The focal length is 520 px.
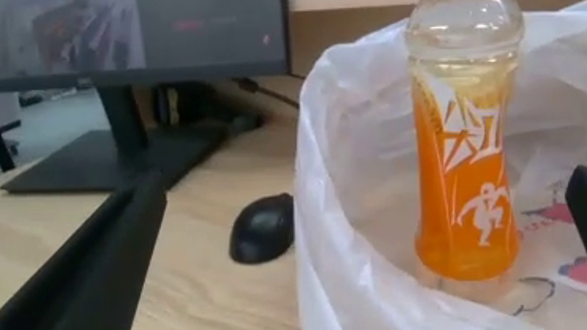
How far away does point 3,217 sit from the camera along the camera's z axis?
59.4cm

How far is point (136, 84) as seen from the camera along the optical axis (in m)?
0.608

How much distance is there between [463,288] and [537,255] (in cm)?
6.3

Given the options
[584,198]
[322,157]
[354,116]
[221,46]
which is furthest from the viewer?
[221,46]

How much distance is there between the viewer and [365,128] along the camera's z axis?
1.261 feet

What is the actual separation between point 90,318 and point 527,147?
0.444 m

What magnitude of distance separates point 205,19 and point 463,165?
367mm

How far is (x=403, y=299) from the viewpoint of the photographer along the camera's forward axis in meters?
0.266

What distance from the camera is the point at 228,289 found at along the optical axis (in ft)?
1.286

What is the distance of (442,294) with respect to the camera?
0.303 m

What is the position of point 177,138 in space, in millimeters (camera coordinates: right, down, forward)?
(-150, -33, 690)

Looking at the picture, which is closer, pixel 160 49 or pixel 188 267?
pixel 188 267

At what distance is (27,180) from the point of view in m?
0.660

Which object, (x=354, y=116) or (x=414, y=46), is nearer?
(x=414, y=46)

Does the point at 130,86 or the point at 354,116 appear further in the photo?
the point at 130,86

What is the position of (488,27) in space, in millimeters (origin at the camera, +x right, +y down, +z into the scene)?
(100, -70, 263)

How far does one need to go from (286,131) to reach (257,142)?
0.042 metres

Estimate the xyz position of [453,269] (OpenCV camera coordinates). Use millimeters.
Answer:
(102, 67, 317)

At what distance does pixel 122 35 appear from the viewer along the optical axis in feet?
1.973

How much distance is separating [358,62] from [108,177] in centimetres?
38.3

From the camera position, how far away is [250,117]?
0.707m

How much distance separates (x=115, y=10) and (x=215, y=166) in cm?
20.2

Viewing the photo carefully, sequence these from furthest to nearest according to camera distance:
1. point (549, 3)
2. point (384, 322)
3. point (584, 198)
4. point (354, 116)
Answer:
1. point (549, 3)
2. point (354, 116)
3. point (384, 322)
4. point (584, 198)
